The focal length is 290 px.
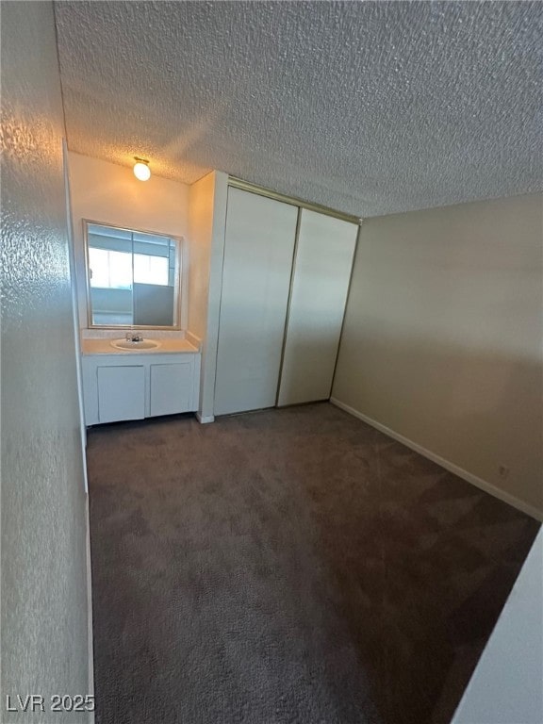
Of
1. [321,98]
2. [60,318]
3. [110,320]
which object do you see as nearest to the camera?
[60,318]

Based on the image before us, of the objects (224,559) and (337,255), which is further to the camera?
(337,255)

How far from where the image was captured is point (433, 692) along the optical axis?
45.9 inches

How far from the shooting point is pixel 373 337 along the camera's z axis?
3424mm

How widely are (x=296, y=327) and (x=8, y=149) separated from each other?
3.21 meters

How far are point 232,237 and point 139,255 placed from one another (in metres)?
0.97

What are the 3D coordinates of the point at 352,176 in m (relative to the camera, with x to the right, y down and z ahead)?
(0.64, -1.47, 2.32)

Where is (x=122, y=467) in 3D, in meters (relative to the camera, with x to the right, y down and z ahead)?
(-1.15, 0.81, 2.24)

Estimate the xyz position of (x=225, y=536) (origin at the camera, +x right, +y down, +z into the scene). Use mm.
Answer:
(-275, 1050, 1752)

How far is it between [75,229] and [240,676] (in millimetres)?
3236

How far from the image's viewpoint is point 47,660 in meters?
0.41

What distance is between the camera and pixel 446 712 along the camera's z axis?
1.11 m

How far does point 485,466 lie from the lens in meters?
2.51

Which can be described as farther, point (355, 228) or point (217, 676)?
point (355, 228)

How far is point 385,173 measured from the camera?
86.7 inches

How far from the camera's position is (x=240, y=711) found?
1055mm

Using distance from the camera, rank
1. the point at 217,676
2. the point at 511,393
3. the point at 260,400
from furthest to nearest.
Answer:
1. the point at 260,400
2. the point at 511,393
3. the point at 217,676

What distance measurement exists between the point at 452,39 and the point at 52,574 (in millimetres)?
1888

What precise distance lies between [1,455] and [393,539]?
2.21m

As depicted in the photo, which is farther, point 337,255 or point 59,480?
point 337,255

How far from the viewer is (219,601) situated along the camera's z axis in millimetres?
1394

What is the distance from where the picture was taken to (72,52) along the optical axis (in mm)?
1294

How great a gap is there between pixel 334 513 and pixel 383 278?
250 centimetres
